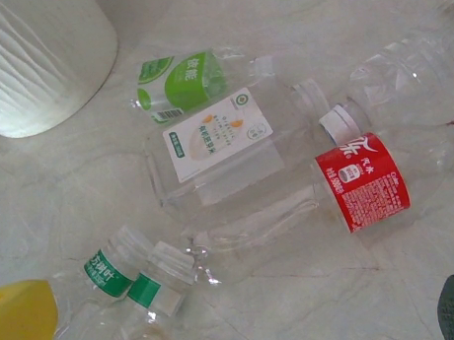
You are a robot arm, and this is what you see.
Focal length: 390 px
Seen from behind a backlit sign showing this photo, does the red-labelled bottle at [359, 185] appear to the right or left of the flat white-labelled bottle at [216, 146]?
Answer:
left
Gripper yanks the red-labelled bottle at [359, 185] sideways, camera view: which way does it go, right or left?
Answer:
left
